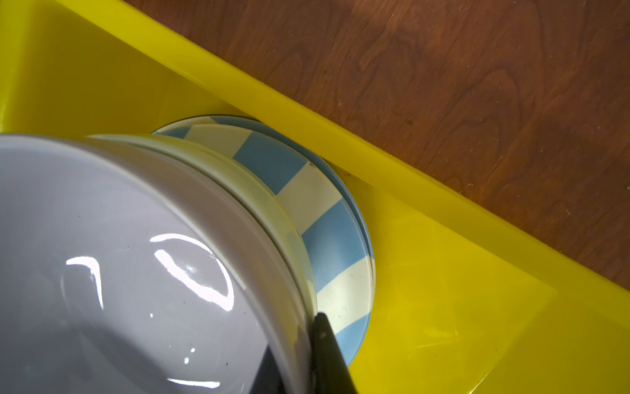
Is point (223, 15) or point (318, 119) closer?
point (318, 119)

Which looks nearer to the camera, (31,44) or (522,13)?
(31,44)

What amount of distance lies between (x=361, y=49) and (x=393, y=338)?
0.729 feet

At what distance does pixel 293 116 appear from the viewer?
0.095 m

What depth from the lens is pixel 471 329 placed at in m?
0.220

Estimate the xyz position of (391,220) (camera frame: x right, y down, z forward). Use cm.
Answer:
(5.9, 1.7, 20.1)

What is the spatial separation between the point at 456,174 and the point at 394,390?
0.624 feet

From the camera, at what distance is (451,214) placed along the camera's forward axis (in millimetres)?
102

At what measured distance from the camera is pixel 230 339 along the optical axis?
0.117 metres

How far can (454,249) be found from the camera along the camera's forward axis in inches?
8.05

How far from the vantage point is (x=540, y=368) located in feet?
0.651

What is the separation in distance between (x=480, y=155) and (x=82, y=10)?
0.238 m

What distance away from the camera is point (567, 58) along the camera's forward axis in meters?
0.173

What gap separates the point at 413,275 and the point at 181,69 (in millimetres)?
207

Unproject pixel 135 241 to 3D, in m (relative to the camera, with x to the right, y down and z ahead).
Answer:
(-0.076, 0.018, 0.103)

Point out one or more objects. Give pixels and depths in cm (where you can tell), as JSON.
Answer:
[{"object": "yellow plastic bin", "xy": [460, 276], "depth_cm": 21.0}, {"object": "pale green bowl", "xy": [260, 199]}, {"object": "blue-white striped plate", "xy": [326, 238], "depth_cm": 16.3}, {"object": "lavender bowl", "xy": [75, 276], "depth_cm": 10.1}]

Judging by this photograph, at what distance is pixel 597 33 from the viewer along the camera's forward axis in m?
0.169

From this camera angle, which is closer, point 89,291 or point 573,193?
point 89,291
